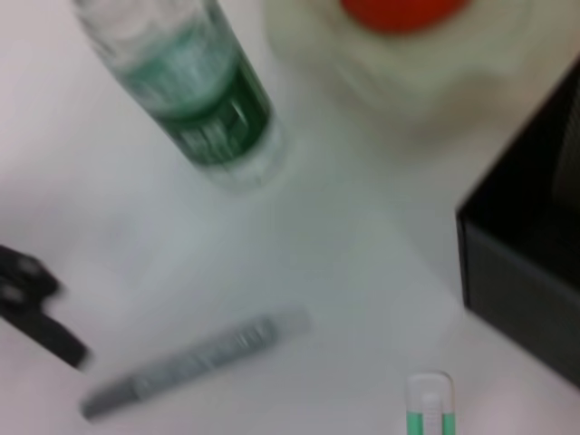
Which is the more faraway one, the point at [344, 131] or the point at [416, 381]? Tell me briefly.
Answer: Farther: the point at [344, 131]
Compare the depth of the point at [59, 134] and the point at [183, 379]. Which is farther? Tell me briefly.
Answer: The point at [59, 134] is deeper.
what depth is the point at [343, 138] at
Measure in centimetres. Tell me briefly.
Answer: Estimated at 32.9 centimetres.
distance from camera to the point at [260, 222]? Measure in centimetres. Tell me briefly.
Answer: About 32.3 centimetres from the camera.
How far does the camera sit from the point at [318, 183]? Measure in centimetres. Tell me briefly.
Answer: Roughly 32.2 centimetres.
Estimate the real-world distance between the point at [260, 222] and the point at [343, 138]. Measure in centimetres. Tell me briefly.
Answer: That's roughly 7.1 centimetres.
